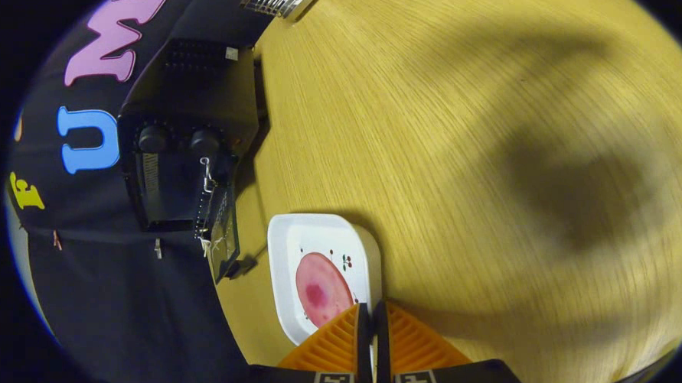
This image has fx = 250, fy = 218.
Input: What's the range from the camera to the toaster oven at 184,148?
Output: About 259mm
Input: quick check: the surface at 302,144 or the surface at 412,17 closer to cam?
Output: The surface at 412,17
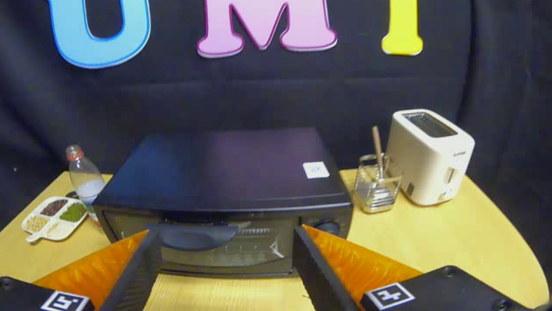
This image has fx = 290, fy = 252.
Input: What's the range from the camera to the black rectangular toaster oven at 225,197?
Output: About 336mm
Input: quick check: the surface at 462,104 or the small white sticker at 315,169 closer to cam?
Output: The small white sticker at 315,169
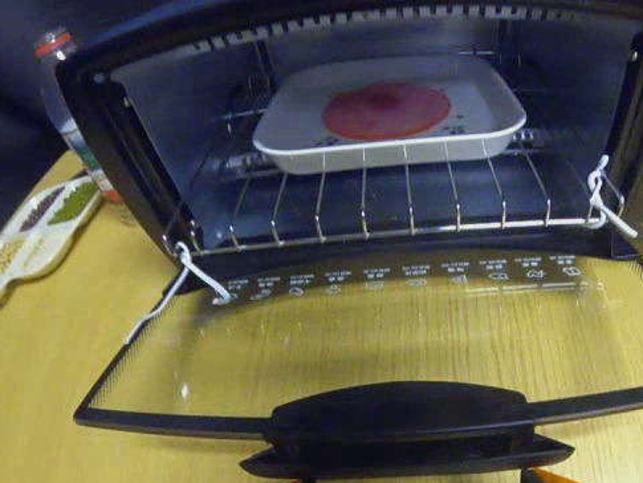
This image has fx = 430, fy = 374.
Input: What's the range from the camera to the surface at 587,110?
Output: About 204mm
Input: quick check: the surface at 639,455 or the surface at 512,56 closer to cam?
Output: The surface at 639,455
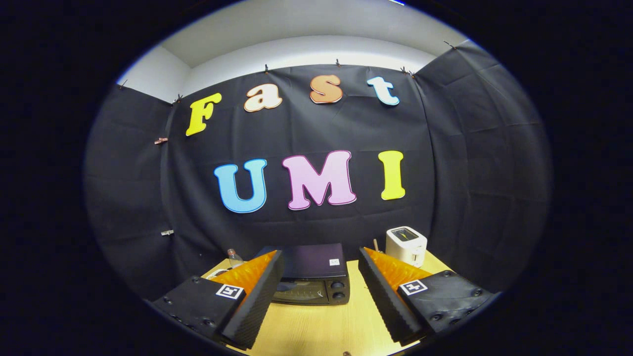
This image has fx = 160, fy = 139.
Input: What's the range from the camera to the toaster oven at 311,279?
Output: About 378mm
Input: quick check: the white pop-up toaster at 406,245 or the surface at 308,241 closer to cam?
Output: The white pop-up toaster at 406,245
